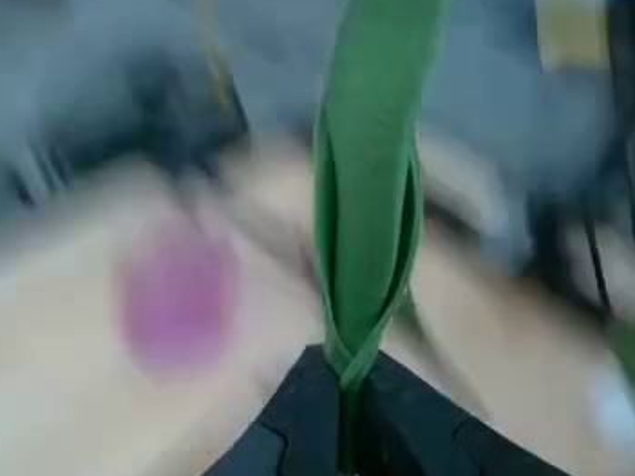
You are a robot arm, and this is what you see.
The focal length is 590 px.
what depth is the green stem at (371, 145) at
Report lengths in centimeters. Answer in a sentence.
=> The distance between the lens and the green stem at (371, 145) is 10cm.
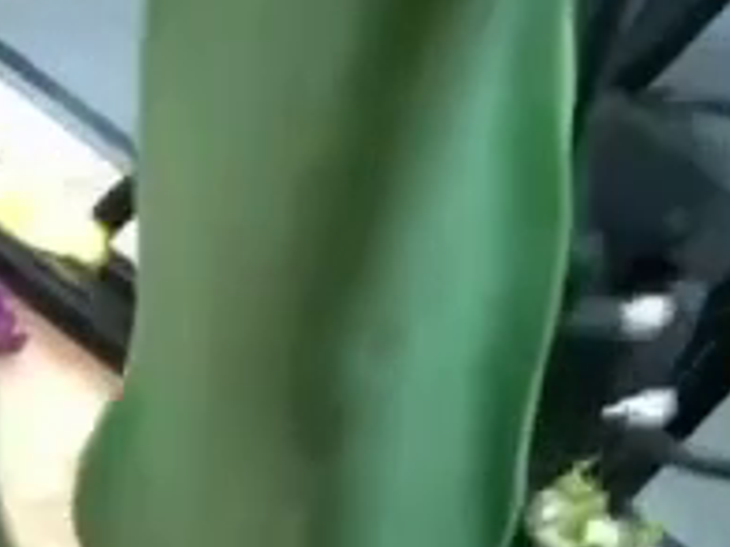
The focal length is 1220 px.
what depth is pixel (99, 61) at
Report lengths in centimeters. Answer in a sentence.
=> The distance between the lens and pixel (99, 61) is 295cm.
